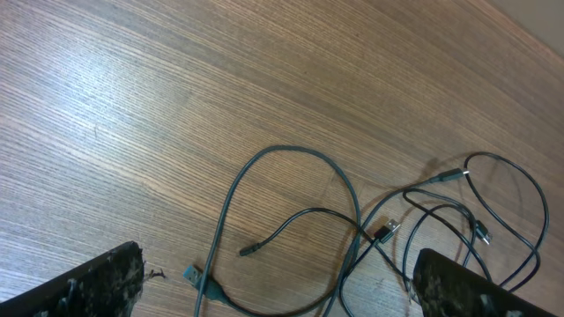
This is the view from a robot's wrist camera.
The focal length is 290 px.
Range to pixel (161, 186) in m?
0.262
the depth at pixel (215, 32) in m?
0.279
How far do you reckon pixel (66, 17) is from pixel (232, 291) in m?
0.289
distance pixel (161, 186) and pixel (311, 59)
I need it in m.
0.197
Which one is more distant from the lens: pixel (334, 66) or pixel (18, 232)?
pixel (334, 66)
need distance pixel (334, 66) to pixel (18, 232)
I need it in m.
0.327
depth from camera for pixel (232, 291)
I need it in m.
0.275
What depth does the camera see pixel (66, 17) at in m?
0.246
